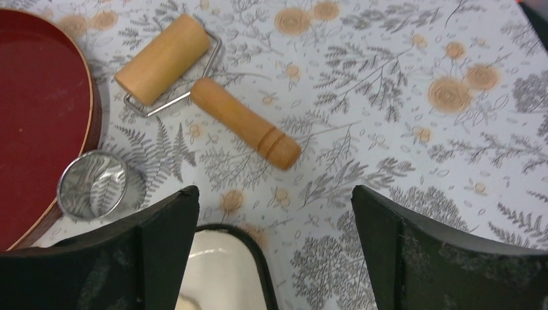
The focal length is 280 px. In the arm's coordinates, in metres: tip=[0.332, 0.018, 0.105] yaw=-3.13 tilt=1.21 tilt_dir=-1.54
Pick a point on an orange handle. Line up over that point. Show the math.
Orange handle: pixel (259, 134)
Spot straight below the gripper: (283, 217)
Gap right in the picture ~ -0.018 m
Gap up in the picture ~ 0.066 m
Picture right, in the arm's axes = (cos(yaw), sin(yaw)) = (cos(-3.13), sin(-3.13)) = (-1.000, -0.012)
Picture up, in the arm's axes = (-sin(yaw), cos(yaw)) = (0.012, -1.000)
Move = gap right * picture right + gap up * picture up = -0.018 * (-1.000, -0.012) + 0.066 * (0.012, -1.000) = (0.019, -0.066) m
New position = tip + move = (0.332, 0.018) + (0.019, -0.066) = (0.351, -0.048) m
Distance to move = sqrt(0.019**2 + (-0.066)**2) = 0.069 m
Lined up before moving (within 0.02 m)? 0.069 >= 0.02, so no
